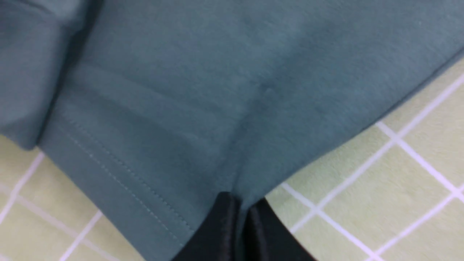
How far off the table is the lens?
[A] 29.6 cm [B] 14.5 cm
B
